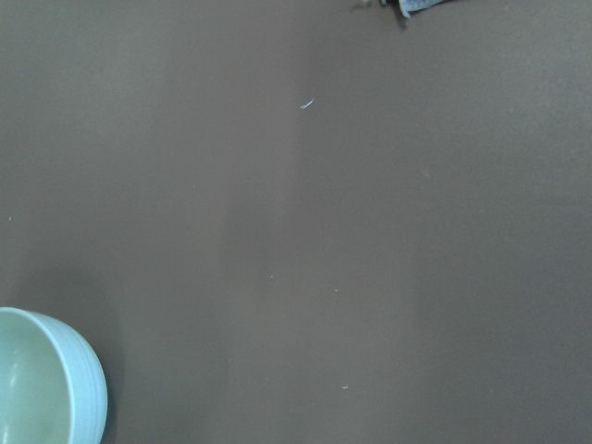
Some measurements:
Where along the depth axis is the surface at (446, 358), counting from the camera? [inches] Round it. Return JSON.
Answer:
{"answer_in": 9}
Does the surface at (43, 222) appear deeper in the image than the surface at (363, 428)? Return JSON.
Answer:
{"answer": true}
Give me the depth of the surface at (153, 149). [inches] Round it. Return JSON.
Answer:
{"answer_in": 13}
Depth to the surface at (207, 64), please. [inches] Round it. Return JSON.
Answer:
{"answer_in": 13}
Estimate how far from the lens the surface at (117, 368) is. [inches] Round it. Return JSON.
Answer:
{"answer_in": 12}
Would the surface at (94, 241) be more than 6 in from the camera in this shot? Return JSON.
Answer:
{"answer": true}
